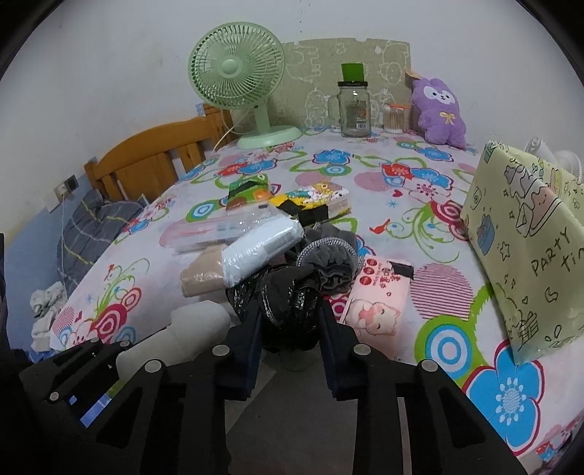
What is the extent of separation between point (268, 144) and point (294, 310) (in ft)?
1.555

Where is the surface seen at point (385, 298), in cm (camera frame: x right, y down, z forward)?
(6.3, 3.2, 13.7)

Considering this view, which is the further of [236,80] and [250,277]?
[236,80]

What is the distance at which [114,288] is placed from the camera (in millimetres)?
197

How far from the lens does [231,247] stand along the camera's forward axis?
150 millimetres

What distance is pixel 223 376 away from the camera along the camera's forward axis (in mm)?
67

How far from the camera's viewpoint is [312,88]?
514 mm

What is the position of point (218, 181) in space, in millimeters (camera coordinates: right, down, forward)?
(-123, -118, 361)

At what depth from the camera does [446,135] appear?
0.380m

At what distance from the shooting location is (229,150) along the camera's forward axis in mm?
522

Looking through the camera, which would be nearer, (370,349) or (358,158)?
(370,349)

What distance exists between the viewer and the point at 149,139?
0.660 meters

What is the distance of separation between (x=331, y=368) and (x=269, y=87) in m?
0.496

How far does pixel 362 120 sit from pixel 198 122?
50.4 centimetres

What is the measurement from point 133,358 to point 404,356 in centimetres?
15.5

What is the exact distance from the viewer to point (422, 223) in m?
0.203

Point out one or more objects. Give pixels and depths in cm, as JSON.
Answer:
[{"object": "white pack", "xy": [261, 249], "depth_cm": 14.4}]

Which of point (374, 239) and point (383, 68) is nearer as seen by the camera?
point (374, 239)
